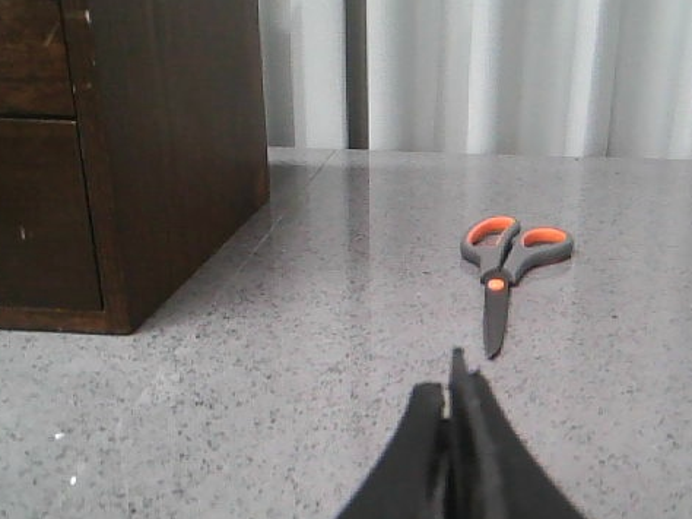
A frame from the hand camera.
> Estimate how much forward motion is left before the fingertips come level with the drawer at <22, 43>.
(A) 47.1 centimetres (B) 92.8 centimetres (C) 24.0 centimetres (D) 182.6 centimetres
C
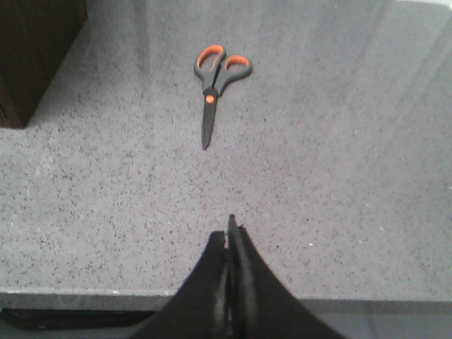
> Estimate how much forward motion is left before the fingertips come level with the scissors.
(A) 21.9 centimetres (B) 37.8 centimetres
B
